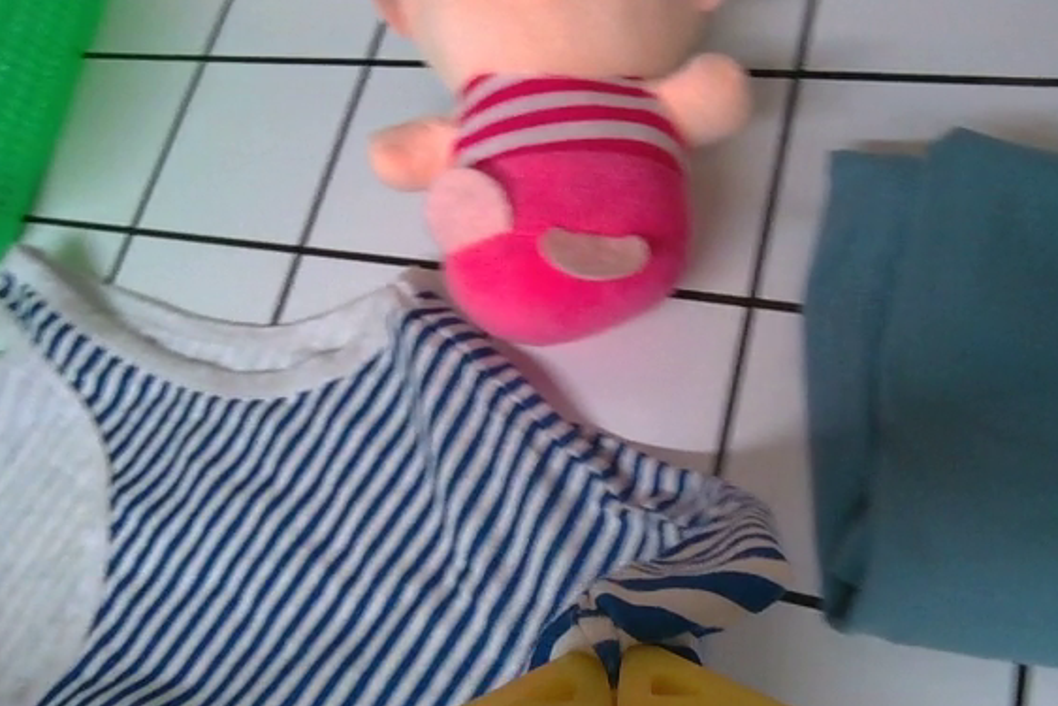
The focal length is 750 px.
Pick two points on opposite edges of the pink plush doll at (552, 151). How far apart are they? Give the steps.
True size ≈ 10.8 cm
Edges: (371, 151), (689, 151)
Apparent size = 689 - 371 = 318 px
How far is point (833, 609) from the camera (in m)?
0.228
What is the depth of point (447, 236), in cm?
23.1
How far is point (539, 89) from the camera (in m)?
0.232
